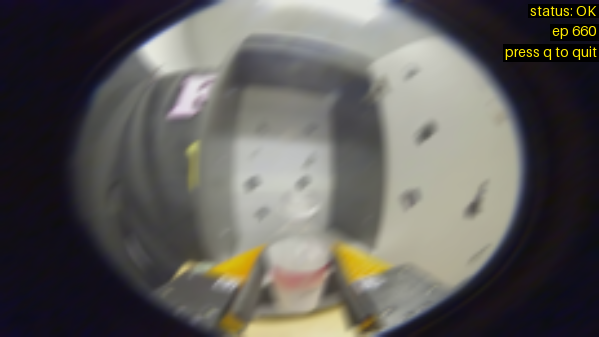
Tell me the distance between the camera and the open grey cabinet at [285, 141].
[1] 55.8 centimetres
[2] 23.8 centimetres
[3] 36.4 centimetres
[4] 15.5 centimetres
[1]
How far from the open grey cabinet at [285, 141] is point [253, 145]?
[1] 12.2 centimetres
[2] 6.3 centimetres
[1]
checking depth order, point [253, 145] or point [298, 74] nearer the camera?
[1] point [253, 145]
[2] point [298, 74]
[2]
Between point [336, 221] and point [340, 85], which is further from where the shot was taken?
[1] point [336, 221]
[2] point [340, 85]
[1]
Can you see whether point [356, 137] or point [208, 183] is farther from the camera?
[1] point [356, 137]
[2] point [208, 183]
[1]
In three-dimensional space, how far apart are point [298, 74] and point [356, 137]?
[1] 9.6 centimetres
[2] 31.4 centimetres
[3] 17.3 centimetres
[2]
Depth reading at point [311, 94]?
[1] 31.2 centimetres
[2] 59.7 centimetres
[2]
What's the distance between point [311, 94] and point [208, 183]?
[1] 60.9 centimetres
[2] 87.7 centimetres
[1]
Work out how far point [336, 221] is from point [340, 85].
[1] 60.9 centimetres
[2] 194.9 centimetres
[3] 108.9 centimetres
[1]
